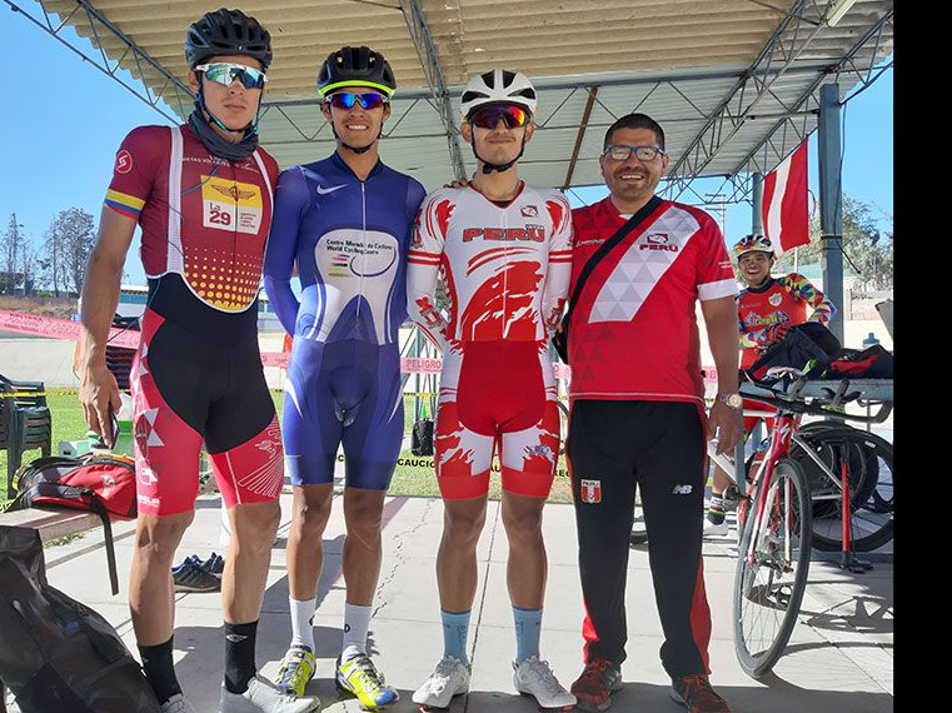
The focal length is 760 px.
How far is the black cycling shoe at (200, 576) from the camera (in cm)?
410.5
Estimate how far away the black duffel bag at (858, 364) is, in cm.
328.7
